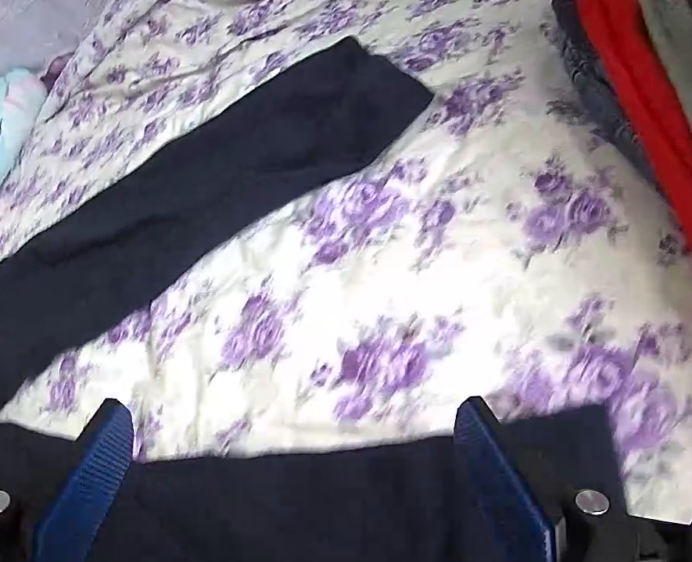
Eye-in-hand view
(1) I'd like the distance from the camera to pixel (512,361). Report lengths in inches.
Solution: About 6.7 in.
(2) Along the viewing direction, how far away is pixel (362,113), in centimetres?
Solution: About 28.2 cm from the camera.
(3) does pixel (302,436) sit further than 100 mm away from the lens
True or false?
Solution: true
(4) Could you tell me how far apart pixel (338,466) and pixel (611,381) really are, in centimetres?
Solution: The distance is about 10.6 cm.
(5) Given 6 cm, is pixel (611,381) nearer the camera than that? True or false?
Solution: false
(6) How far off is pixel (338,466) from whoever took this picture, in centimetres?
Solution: Estimated at 17.7 cm.
